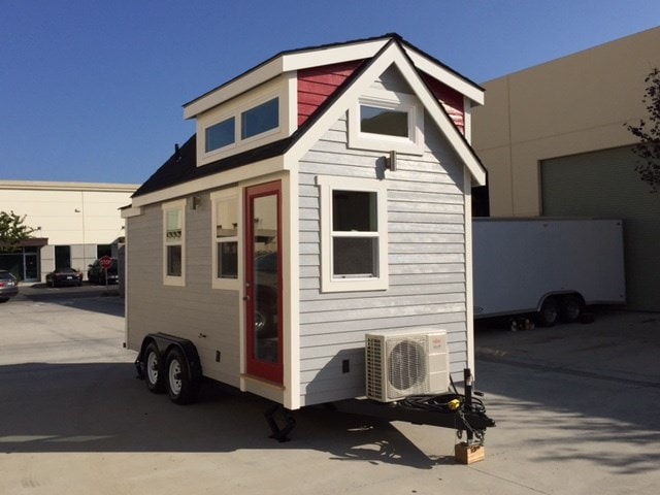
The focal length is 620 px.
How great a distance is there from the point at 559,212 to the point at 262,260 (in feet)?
47.9

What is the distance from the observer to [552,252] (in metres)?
14.8

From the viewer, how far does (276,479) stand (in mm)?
5238

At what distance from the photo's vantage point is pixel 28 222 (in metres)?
41.0

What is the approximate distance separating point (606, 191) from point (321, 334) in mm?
14297

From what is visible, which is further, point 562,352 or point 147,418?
point 562,352

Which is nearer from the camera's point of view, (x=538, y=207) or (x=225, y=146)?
(x=225, y=146)

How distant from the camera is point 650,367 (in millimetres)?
9867

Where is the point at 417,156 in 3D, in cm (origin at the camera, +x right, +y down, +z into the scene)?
(95, -100, 679)

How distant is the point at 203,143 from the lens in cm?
795

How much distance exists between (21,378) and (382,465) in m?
7.01

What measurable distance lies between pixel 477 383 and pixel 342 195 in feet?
14.2

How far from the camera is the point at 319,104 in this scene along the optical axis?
6348mm

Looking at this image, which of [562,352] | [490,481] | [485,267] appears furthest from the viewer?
[485,267]

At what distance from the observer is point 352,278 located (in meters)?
6.27

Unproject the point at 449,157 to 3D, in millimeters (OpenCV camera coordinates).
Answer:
(1356, -1028, 7082)

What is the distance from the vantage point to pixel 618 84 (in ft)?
56.1

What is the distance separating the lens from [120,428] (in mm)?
6938

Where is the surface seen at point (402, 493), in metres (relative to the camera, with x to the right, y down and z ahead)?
(0.57, 1.92, 4.87)

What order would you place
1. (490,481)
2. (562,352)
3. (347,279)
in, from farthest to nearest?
(562,352) → (347,279) → (490,481)

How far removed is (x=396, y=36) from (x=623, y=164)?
42.4ft

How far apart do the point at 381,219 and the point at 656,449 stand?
342cm

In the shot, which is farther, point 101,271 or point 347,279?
point 101,271
